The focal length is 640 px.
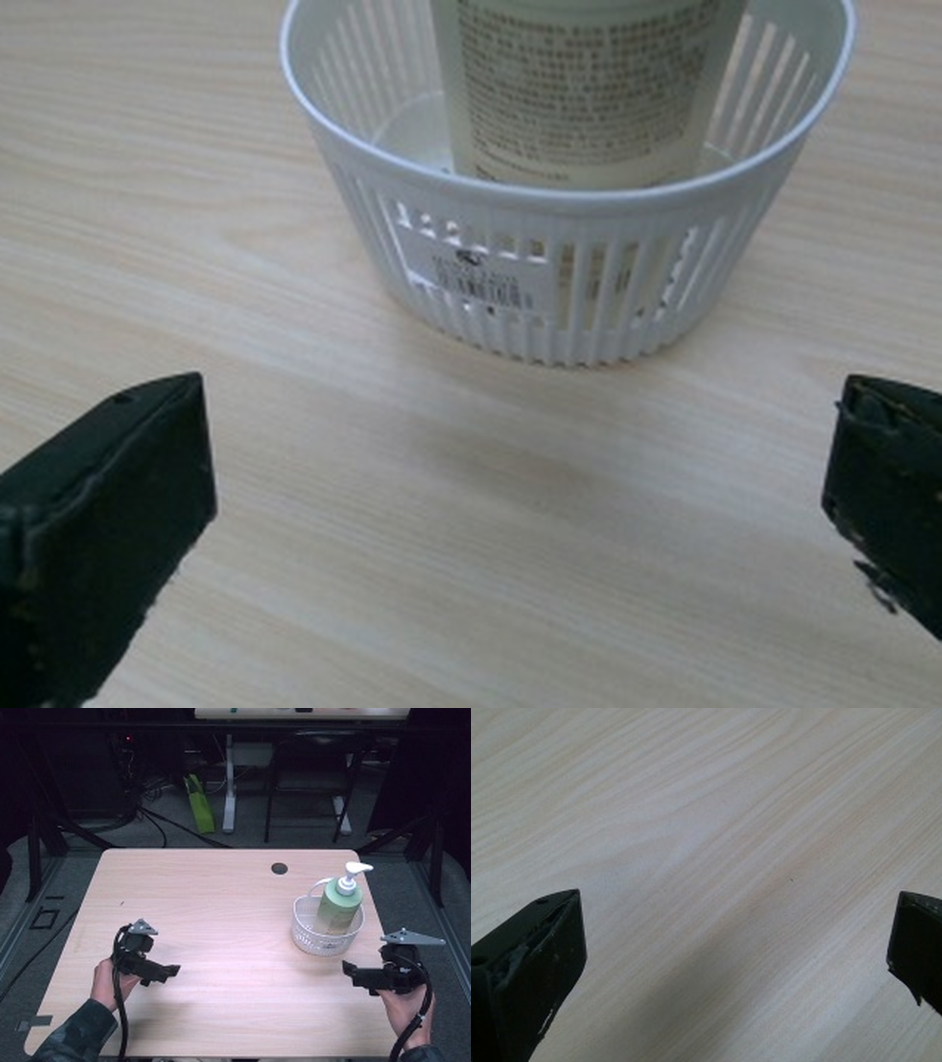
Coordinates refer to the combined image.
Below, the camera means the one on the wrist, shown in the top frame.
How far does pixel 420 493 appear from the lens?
22.4 cm

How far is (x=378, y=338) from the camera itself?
256mm

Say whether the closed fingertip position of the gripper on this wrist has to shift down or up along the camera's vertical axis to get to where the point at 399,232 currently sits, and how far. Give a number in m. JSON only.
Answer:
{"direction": "up", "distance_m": 0.044}

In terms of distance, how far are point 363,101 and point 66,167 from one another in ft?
0.591

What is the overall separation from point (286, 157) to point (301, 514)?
0.583 feet

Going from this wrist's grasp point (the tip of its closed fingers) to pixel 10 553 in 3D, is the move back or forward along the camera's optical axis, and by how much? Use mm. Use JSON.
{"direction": "back", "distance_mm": 58}

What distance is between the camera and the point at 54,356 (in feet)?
0.868

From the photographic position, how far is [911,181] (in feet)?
0.893

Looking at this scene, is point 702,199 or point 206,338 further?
point 206,338

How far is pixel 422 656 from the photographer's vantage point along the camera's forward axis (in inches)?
7.83

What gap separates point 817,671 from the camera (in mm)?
189

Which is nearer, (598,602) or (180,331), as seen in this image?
(598,602)

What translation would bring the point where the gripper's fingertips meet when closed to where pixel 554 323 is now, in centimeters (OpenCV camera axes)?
(2.1, -1.7, 10.0)

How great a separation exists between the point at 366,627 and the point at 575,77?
0.173 meters

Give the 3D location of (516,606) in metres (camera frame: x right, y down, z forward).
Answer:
(0.014, 0.080, 0.204)

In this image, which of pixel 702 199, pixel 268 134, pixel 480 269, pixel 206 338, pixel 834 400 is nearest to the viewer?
pixel 702 199

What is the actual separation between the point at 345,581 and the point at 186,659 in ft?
0.181

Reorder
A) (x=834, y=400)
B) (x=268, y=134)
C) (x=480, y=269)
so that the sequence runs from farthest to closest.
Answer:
1. (x=268, y=134)
2. (x=834, y=400)
3. (x=480, y=269)

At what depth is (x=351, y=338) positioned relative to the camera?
0.257 m

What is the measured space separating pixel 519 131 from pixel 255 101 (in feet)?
0.696

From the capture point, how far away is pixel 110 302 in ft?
0.905

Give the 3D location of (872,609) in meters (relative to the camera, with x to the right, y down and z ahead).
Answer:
(0.122, 0.078, 0.196)

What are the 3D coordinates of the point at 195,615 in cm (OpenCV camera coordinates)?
(-9.1, 8.6, 20.9)

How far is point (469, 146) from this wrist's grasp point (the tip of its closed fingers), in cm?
10.9

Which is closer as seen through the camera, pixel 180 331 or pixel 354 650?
pixel 354 650

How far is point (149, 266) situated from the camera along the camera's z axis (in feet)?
0.931

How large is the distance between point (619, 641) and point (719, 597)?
35 mm
